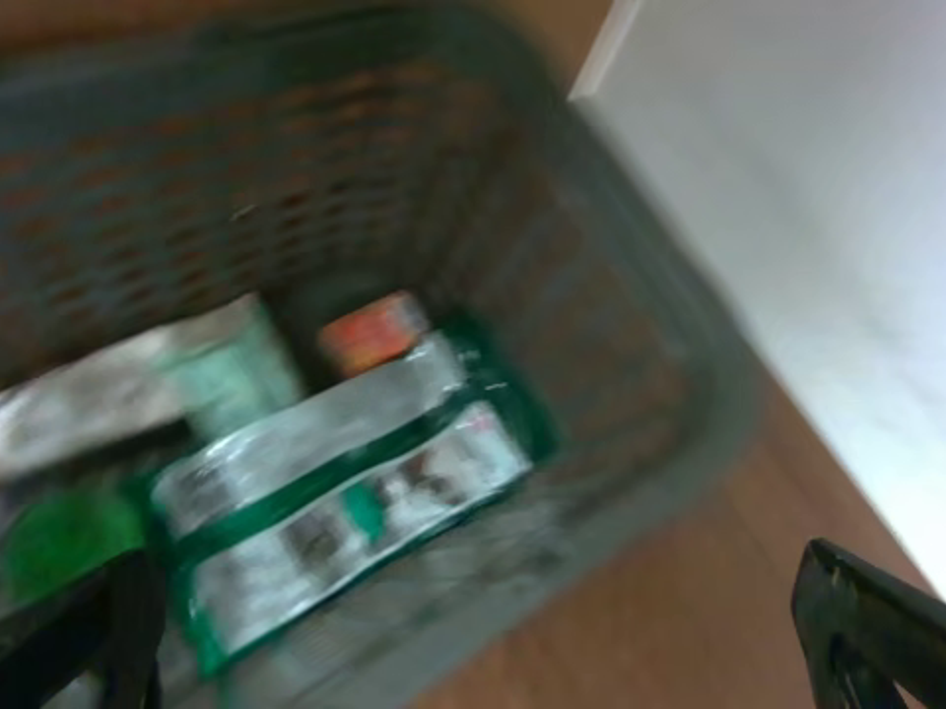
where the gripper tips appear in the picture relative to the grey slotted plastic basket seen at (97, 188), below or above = Below.
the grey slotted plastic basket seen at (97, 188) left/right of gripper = Left.
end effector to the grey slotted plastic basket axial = 0.255 metres.
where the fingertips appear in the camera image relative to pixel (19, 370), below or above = Below.
